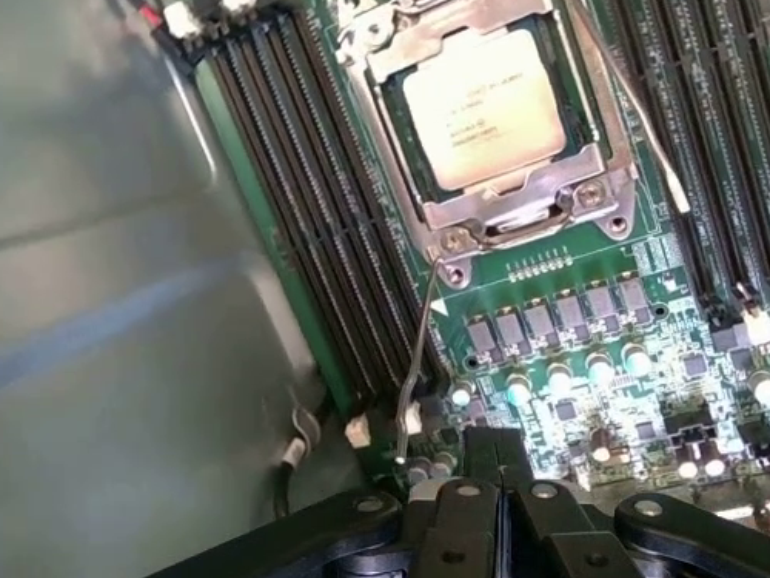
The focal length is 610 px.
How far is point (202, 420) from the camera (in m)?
0.175
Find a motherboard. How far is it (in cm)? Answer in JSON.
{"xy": [626, 131], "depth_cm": 18.6}
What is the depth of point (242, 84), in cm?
20.7
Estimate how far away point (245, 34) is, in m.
0.198
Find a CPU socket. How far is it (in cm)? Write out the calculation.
Position in the image: (482, 80)
Edges: (378, 147), (606, 58)
Apparent size = √((606 - 378)² + (147 - 58)²) = 245 px
True size ≈ 7.7 cm
Distance = focal length × true size / apparent size = 610 × 7.7 / 245 = 19.2 cm
